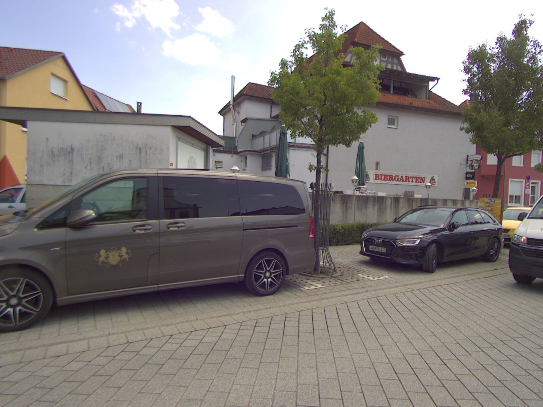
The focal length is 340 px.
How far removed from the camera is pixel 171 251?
15.4 ft

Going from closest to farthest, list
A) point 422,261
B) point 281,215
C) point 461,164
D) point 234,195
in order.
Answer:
point 234,195 < point 281,215 < point 422,261 < point 461,164

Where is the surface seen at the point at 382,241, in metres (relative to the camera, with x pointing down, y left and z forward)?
(0.83, -2.54, 7.61)

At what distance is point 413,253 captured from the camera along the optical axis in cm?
715

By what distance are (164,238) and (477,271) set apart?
690 centimetres

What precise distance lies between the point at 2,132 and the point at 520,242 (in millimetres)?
23719

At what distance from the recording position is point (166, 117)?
9143mm

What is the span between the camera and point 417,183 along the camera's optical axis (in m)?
22.6

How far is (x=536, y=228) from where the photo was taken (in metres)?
6.40

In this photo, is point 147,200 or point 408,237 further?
point 408,237

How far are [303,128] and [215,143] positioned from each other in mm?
6563

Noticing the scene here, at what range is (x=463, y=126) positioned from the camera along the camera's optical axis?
11110 millimetres

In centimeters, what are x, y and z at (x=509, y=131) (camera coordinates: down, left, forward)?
(-186, -640, 879)

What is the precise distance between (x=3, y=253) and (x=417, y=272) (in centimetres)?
700

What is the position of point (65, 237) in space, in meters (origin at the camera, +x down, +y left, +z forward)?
(0.39, 2.43, 4.07)

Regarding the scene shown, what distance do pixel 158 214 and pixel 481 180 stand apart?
39499 mm

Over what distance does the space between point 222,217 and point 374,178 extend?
18.4 meters

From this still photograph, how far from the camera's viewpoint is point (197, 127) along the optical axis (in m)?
10.3

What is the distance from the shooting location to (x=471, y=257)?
29.8 feet

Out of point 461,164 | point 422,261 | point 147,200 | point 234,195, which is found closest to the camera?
point 147,200

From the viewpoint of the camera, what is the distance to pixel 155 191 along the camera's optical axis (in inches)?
182

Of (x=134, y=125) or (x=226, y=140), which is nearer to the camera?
(x=134, y=125)

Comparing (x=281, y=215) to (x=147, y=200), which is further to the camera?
(x=281, y=215)
